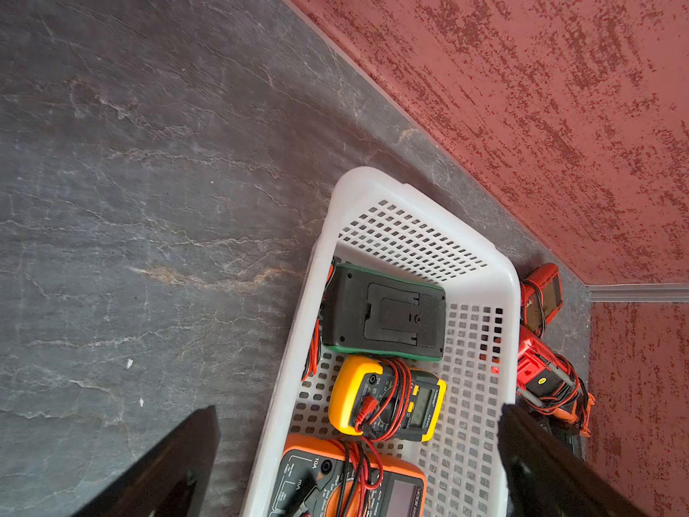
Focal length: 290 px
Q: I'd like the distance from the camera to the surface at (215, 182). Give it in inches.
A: I'd say 10.5in.
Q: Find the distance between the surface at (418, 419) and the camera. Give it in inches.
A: Around 12.6in.
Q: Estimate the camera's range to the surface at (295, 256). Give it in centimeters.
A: Close to 30.1cm.
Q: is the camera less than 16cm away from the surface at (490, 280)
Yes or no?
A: no
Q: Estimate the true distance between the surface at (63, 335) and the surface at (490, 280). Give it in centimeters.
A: roughly 38.5cm
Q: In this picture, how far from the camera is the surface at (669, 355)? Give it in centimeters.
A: Somewhere near 61.3cm.
